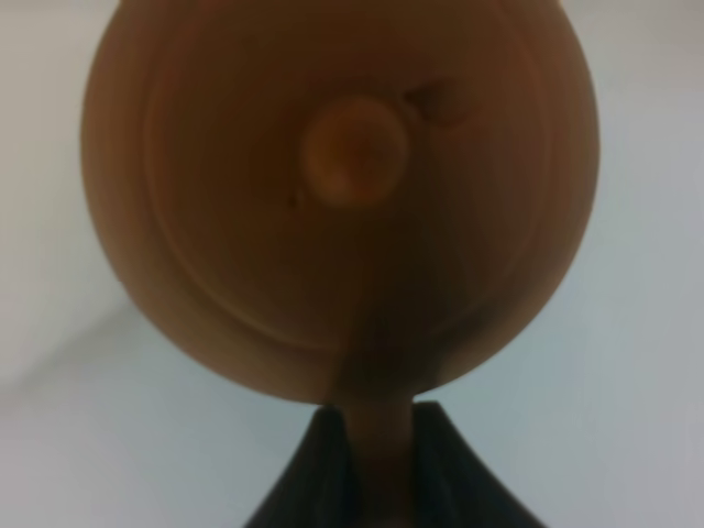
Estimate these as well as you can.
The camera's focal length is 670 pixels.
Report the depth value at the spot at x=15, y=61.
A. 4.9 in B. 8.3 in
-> B
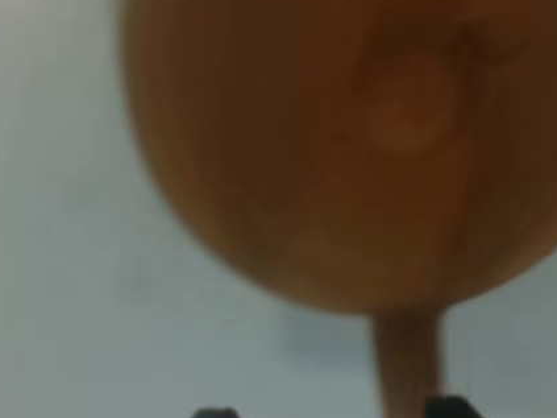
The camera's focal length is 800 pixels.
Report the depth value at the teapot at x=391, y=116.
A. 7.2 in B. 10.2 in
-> A
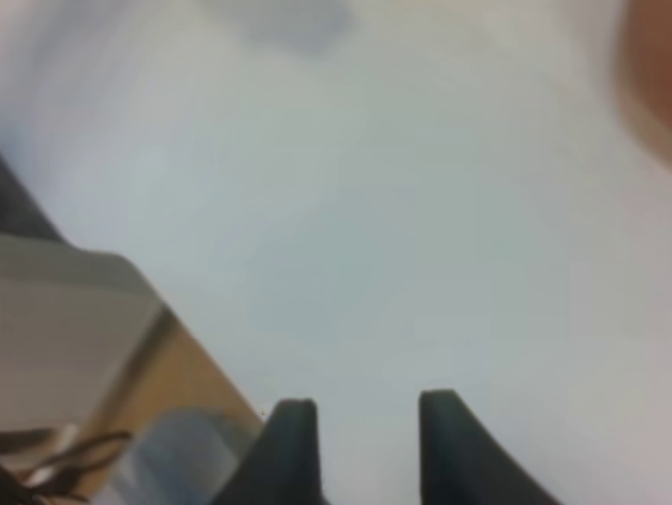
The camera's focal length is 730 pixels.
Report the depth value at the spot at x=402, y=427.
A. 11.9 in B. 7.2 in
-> A
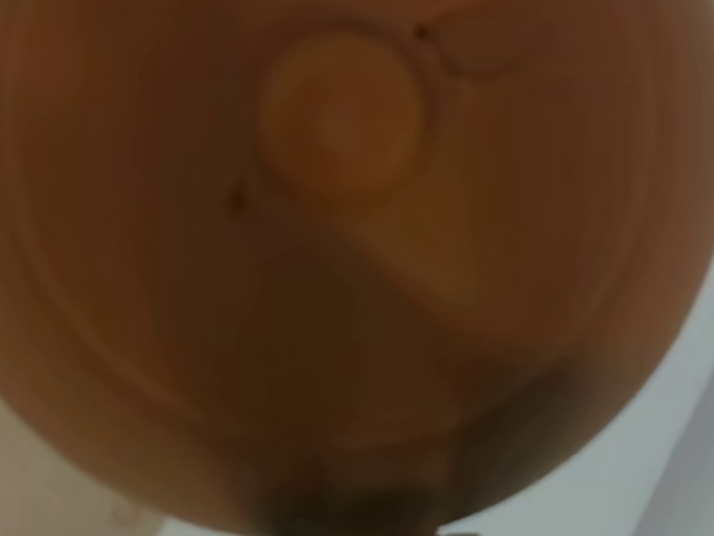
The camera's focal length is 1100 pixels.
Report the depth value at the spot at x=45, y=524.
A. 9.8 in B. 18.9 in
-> A
